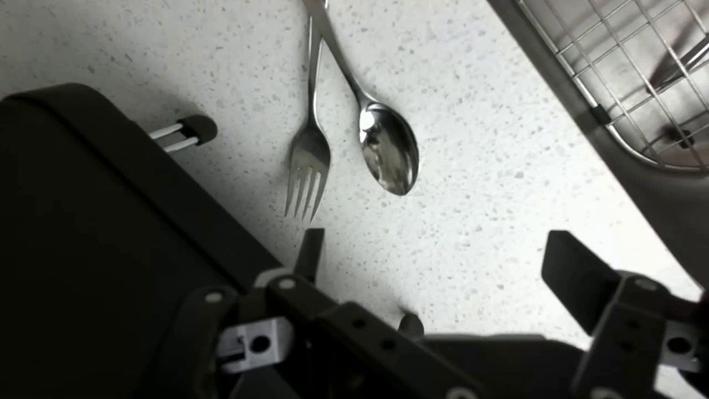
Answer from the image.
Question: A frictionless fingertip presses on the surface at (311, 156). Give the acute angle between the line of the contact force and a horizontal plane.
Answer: 85°

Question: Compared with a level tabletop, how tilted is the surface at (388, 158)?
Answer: 26°

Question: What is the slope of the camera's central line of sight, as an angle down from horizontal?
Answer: 60°

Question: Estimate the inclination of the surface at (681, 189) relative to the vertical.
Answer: 33°

